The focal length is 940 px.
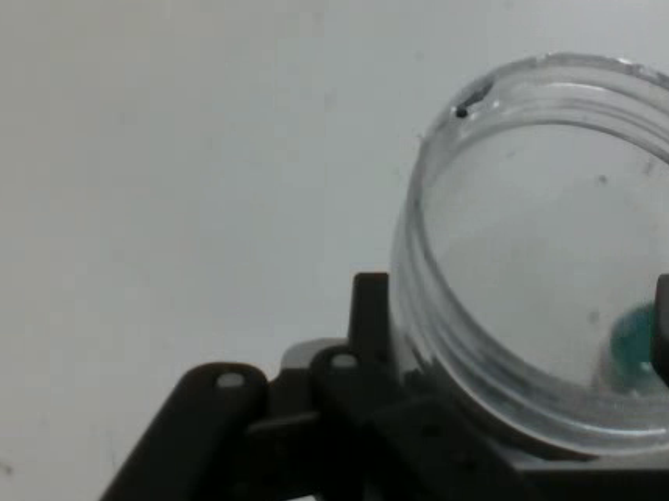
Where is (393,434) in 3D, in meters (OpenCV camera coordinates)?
(0.007, 0.023, 0.117)

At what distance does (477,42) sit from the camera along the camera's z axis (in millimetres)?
677

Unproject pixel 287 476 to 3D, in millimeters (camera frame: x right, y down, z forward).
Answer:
(-7, 33, 142)

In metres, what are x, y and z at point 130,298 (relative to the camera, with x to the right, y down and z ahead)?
(-0.123, 0.029, 0.580)

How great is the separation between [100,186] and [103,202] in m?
0.01

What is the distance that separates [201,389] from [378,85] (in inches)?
21.26

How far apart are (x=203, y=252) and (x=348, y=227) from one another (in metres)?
0.09

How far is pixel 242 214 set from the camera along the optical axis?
60.8cm

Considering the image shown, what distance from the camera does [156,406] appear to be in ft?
1.78

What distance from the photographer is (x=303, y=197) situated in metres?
0.61

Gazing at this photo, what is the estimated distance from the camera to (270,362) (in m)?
0.55

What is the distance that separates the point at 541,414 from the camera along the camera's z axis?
14.4cm

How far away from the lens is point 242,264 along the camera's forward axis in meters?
0.59

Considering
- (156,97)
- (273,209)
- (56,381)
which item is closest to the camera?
(56,381)

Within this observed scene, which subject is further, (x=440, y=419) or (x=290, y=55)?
(x=290, y=55)

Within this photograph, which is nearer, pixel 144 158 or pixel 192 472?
pixel 192 472

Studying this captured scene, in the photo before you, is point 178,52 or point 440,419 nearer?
point 440,419

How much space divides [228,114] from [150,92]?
2.37 inches

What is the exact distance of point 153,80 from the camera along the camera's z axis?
0.67 meters

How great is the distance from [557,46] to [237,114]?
23.5cm

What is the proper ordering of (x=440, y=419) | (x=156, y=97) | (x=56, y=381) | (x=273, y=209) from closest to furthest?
(x=440, y=419)
(x=56, y=381)
(x=273, y=209)
(x=156, y=97)

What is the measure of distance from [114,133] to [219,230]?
11.1cm

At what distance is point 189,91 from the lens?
66.6cm
